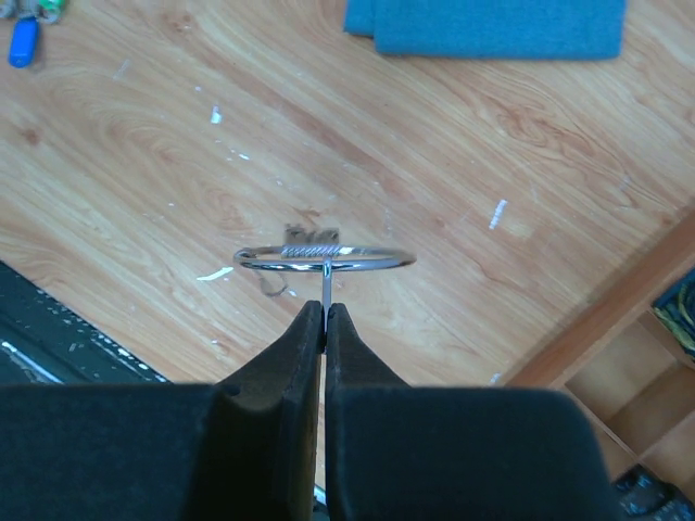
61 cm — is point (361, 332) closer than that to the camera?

yes

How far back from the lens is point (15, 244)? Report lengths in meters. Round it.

0.39

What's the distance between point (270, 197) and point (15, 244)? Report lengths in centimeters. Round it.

25

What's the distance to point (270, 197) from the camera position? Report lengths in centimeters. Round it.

37

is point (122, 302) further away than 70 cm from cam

no

